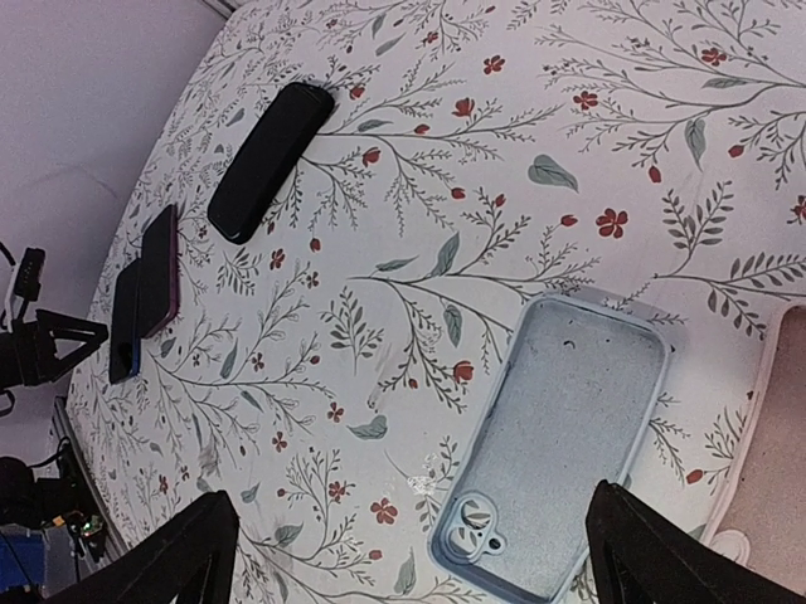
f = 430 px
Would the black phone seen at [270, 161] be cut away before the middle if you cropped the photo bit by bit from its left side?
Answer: yes
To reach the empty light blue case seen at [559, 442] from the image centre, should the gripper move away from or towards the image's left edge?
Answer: away from
